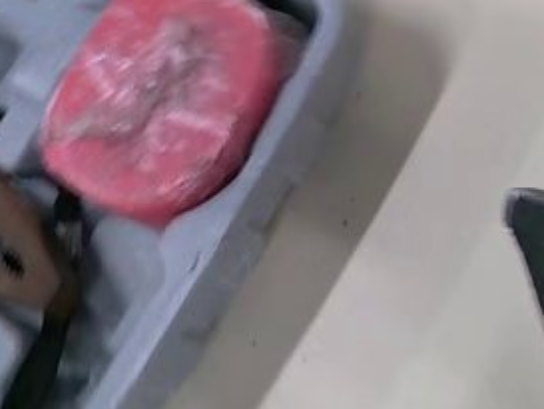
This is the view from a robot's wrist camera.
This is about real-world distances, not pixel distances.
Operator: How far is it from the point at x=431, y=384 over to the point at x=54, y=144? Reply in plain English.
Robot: Roughly 98mm.
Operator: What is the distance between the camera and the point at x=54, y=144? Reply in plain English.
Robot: Approximately 179mm.
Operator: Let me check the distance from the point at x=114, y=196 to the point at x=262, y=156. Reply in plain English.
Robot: Roughly 35mm in a straight line.
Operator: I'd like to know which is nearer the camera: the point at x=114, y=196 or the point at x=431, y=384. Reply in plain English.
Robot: Pretty sure it's the point at x=431, y=384.
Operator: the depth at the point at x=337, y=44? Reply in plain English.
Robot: Looks like 153mm.
